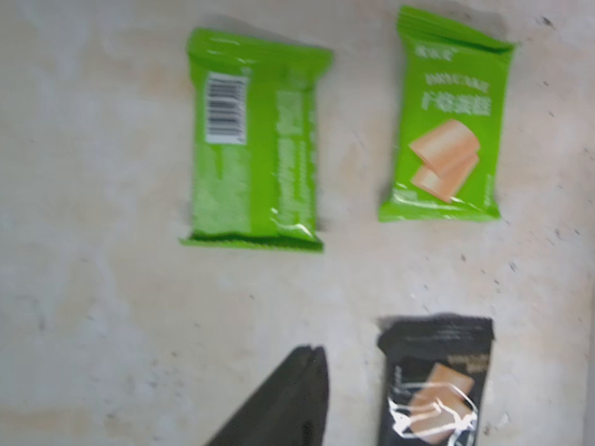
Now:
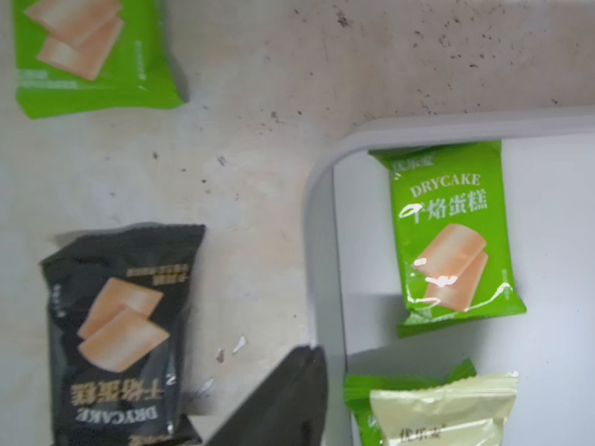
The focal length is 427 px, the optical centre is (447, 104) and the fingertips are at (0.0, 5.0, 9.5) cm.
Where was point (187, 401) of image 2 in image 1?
out of view
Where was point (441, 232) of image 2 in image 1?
out of view
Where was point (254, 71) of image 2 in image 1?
[547, 196]
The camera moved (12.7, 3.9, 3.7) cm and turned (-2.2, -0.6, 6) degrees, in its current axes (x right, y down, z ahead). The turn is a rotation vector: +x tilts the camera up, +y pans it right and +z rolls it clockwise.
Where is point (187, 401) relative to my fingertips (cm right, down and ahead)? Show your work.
Same point in image 1: out of view, so can't triangulate
Depth ≈ 17.2 cm
Right of the camera ≈ -10.6 cm
Down from the camera ≈ 11.2 cm
From the fingertips = (right, down, depth) - fingertips = (-10.6, 11.2, 17.2) - (0.0, 5.0, 9.5) = (-10.6, 6.2, 7.7) cm
Is that point where the fingertips would close? no
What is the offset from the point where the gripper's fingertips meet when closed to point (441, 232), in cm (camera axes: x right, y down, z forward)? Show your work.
Same point in image 1: out of view, so can't triangulate
Depth ≈ 14.9 cm
Right of the camera ≈ -0.2 cm
Down from the camera ≈ 4.2 cm
From the fingertips = (right, down, depth) - fingertips = (-0.2, 4.2, 14.9) - (0.0, 5.0, 9.5) = (-0.2, -0.8, 5.4) cm
Is that point where the fingertips would close? no
